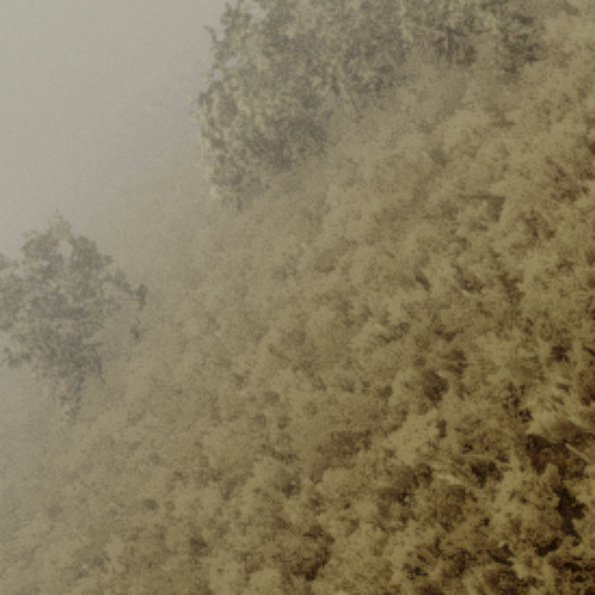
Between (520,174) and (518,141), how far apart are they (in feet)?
1.59

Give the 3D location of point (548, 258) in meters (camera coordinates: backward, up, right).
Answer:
(-6.52, 0.37, 2.44)

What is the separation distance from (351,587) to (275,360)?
13.1ft

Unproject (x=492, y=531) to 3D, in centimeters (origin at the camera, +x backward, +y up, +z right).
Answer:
(-556, -173, 151)

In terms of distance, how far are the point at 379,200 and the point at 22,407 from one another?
15.8 metres

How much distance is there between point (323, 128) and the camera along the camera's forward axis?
14489 mm

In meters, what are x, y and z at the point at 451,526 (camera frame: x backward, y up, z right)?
(-6.56, -1.98, 1.41)

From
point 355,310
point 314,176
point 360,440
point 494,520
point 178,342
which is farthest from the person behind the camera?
point 178,342

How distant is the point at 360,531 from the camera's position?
7073 mm

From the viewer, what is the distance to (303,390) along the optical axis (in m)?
9.67

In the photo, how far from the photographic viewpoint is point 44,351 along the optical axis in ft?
56.5

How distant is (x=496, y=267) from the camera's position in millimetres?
7325

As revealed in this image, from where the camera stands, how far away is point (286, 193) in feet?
48.7

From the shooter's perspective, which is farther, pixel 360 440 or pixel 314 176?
pixel 314 176

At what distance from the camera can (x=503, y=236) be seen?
777cm

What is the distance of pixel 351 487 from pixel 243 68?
32.0ft

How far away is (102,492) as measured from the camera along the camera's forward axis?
13145 mm

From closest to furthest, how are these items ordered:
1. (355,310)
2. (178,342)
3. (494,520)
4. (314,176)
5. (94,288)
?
1. (494,520)
2. (355,310)
3. (314,176)
4. (178,342)
5. (94,288)

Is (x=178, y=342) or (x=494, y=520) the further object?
(x=178, y=342)

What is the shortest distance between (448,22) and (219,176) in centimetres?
758

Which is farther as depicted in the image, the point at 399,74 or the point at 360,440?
the point at 399,74
